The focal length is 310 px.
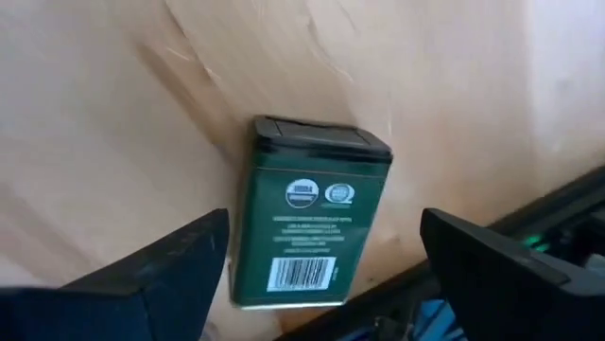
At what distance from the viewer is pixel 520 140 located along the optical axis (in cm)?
17.5

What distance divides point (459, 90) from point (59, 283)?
218mm

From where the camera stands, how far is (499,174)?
0.601 feet

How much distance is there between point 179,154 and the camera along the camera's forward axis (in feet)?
0.438

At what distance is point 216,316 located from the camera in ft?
0.592

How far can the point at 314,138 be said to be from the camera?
4.68 inches

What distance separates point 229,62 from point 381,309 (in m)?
0.163

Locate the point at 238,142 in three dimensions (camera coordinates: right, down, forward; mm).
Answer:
(-28, -12, 137)

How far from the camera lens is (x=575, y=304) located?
0.188ft

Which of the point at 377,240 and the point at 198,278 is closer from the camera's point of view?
the point at 198,278

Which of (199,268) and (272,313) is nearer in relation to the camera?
(199,268)

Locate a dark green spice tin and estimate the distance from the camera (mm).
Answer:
(306, 227), 129 mm

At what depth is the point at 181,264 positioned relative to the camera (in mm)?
70

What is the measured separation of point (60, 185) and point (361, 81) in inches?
5.36

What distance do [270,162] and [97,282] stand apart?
6.7 centimetres

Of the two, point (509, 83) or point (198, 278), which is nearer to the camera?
point (198, 278)

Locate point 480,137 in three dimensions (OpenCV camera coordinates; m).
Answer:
(0.099, -0.018, 0.168)

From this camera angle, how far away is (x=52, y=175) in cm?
12.5
